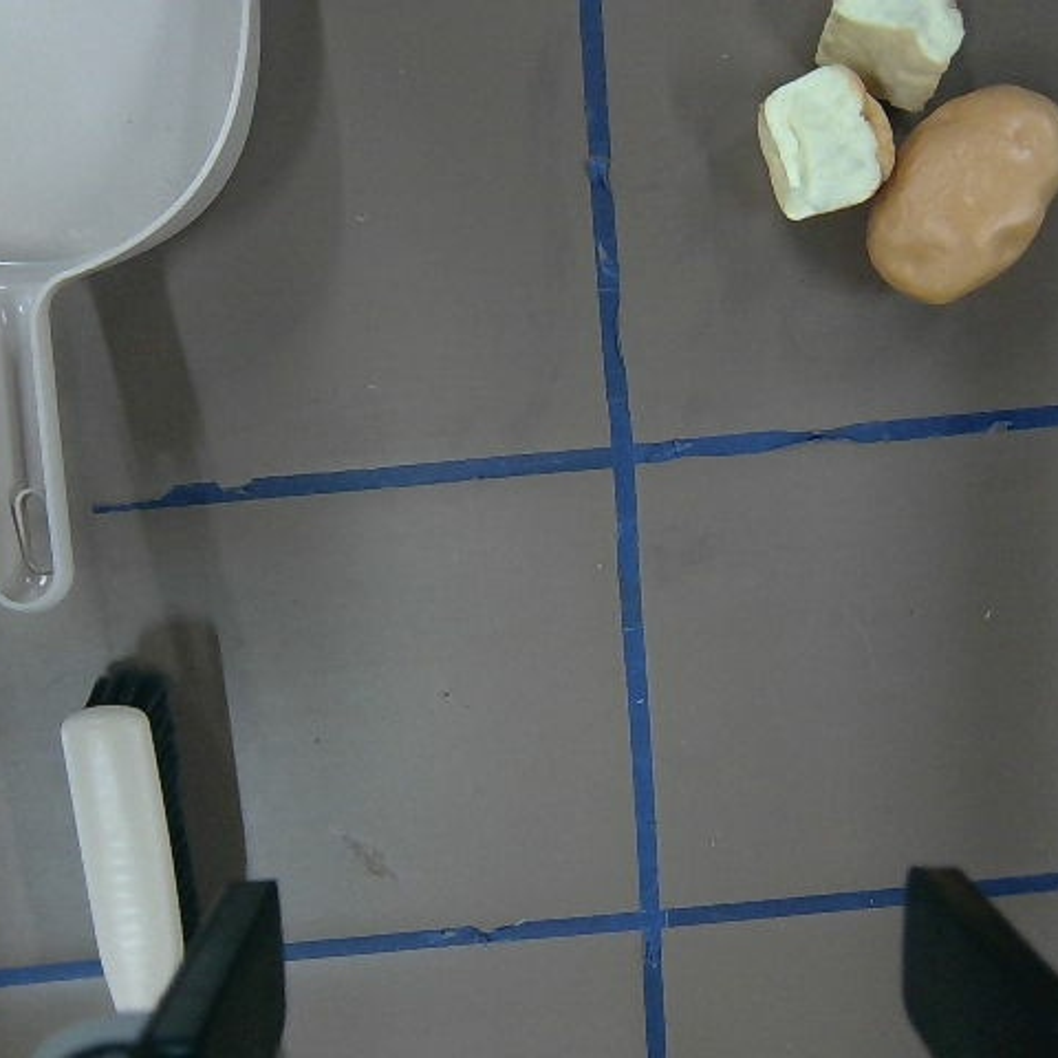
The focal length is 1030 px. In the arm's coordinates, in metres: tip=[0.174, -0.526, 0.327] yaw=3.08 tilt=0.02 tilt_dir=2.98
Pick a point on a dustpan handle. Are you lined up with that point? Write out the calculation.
Dustpan handle: at (7, 318)
Where the gripper would land: (524, 572)
Gap right in the image ≈ -0.207 m
Gap up in the image ≈ 0.119 m
Image right, in the arm's axes = (cos(yaw), sin(yaw)) = (cos(3.08), sin(3.08)) = (-0.998, 0.062)
Image up, in the arm's axes = (-sin(yaw), cos(yaw)) = (-0.062, -0.998)
Move = gap right × image right + gap up × image up = -0.207 × (-0.998, 0.062) + 0.119 × (-0.062, -0.998) = (0.199, -0.132) m
Goal = tip + move = (0.174, -0.526) + (0.199, -0.132) = (0.373, -0.658) m
Length of the move = √(0.199² + (-0.132)²) = 0.239 m
Lined up (within 0.02 m)? 0.239 ≥ 0.02, so no
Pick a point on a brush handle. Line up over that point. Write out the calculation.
Brush handle: at (111, 759)
Where the gripper would land: (524, 572)
Gap right in the image ≈ -0.182 m
Gap up in the image ≈ -0.070 m
Image right, in the arm's axes = (cos(yaw), sin(yaw)) = (cos(3.08), sin(3.08)) = (-0.998, 0.062)
Image up, in the arm's axes = (-sin(yaw), cos(yaw)) = (-0.062, -0.998)
Move = gap right × image right + gap up × image up = -0.182 × (-0.998, 0.062) + (-0.070) × (-0.062, -0.998) = (0.186, 0.059) m
Goal = tip + move = (0.174, -0.526) + (0.186, 0.059) = (0.360, -0.467) m
Length of the move = √(0.186² + 0.059²) = 0.195 m
Lined up before moving (within 0.02 m)? 0.195 ≥ 0.02, so no
